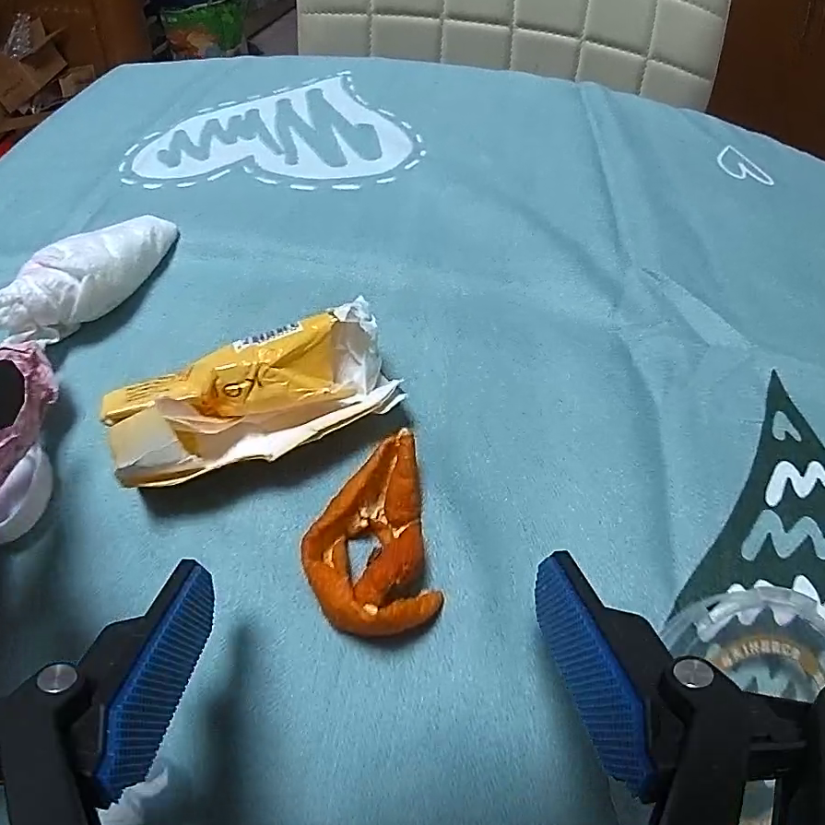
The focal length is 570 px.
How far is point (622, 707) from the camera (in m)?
0.072
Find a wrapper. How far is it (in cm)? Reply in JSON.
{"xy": [237, 399], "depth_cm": 15.6}
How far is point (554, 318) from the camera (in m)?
0.200
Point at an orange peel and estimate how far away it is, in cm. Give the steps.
Position in the image: (375, 537)
Edges: (300, 550), (422, 528)
Apparent size = √((422 − 300)² + (550 − 528)²) = 124 px
Actual size ≈ 3.1 cm
Distance = focal length × actual size / apparent size = 570 × 3.1 / 124 = 14.2 cm
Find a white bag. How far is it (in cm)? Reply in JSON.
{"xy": [80, 284], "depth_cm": 18.3}
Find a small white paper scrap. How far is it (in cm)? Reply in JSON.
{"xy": [140, 809], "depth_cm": 10.7}
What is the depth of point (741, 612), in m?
0.133
